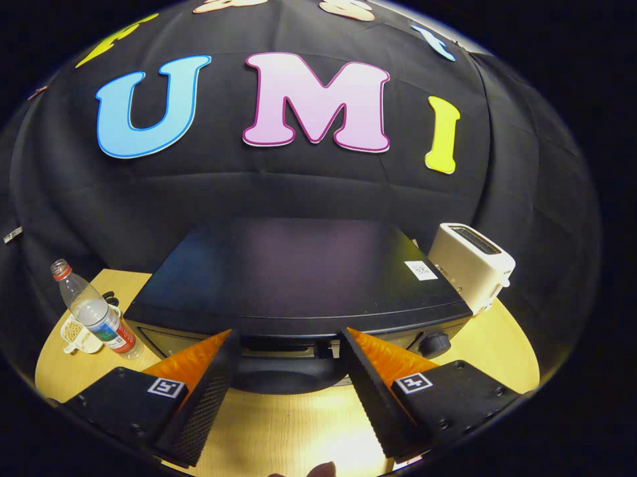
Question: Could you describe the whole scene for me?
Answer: A gripper with orange-edged fingers reaches toward a black, box-shaped appliance on a light wooden table, with a plastic bottle on the left and a white toaster on the right. Behind it hangs a dark cloth decorated with big colourful letters, including a blue U, a pink M and a yellow I.

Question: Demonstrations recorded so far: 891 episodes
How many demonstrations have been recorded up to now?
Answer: So far, 891 episodes have been recorded.

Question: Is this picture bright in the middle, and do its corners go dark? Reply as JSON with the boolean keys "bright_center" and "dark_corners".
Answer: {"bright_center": true, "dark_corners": true}

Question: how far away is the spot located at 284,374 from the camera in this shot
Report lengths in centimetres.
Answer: 11.8

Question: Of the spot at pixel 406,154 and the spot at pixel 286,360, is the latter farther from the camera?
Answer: Nope.

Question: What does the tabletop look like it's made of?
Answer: The tabletop looks like it's made of light-coloured wood.

